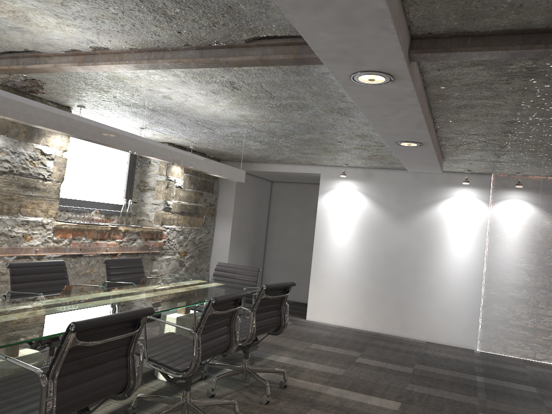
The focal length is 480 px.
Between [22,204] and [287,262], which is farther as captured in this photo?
[287,262]

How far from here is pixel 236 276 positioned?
15.1 ft

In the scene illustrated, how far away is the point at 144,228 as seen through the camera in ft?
18.4

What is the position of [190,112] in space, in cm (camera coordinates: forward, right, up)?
(412, -74, 82)

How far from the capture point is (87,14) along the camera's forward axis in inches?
87.9

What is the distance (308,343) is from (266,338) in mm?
466

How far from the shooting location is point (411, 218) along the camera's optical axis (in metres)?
6.17

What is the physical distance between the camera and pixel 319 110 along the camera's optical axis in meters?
3.59

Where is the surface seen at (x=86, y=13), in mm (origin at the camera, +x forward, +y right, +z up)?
(2221, -880, 900)

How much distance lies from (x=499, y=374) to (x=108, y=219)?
4448 mm

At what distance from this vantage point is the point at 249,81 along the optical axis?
119 inches

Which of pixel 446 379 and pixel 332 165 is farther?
pixel 332 165

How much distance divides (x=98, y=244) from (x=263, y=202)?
362 cm

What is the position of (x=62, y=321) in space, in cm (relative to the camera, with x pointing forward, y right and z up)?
(224, -100, -54)

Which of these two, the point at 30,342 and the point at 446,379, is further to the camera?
the point at 446,379

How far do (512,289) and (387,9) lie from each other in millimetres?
1530

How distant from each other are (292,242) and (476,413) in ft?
15.8

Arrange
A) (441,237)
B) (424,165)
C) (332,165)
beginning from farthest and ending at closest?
(332,165)
(441,237)
(424,165)

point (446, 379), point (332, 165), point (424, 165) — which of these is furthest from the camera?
point (332, 165)

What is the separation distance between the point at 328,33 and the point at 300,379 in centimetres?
302

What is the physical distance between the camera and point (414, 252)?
6.12 m

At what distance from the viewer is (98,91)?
3708 mm

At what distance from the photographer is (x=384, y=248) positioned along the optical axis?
6263mm
